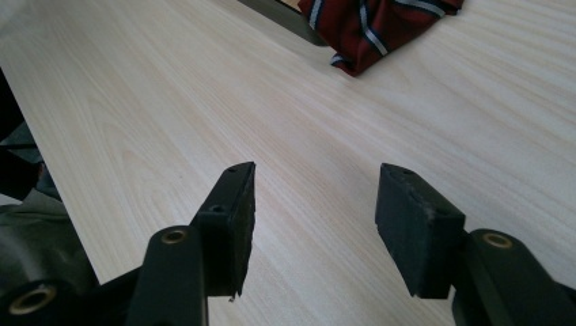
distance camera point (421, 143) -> 16.5 cm
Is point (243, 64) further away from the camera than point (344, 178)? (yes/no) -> Yes
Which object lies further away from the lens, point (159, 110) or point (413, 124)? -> Point (159, 110)
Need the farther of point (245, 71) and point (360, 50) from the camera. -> Point (245, 71)
